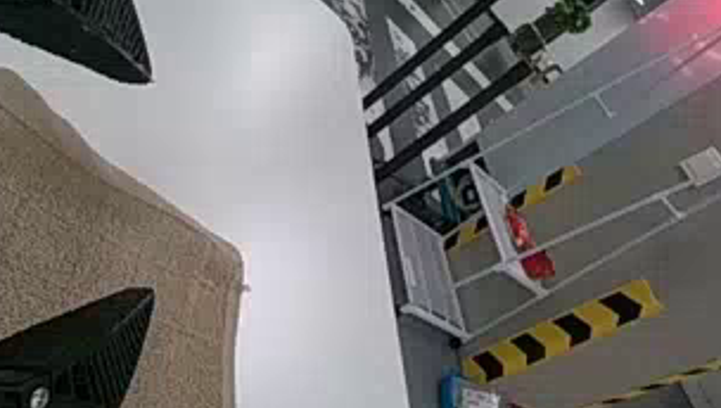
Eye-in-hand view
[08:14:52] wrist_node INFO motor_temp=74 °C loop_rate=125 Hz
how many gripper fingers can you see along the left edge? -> two of them
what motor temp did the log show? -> 74 °C
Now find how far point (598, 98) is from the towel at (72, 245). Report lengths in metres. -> 2.25
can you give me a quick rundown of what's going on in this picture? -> a gripper is over a smooth white surface with a brown, fabric-like piece on the left. past the edge of the surface there's a grey floor with hazard-striped bars, white metal framing and a bright red item. the view looks tilted sideways.
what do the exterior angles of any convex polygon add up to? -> they always add up to 360 degrees, taking one at each corner.
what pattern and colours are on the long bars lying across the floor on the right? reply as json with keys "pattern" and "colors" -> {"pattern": "diagonal stripes", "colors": ["yellow", "black"]}
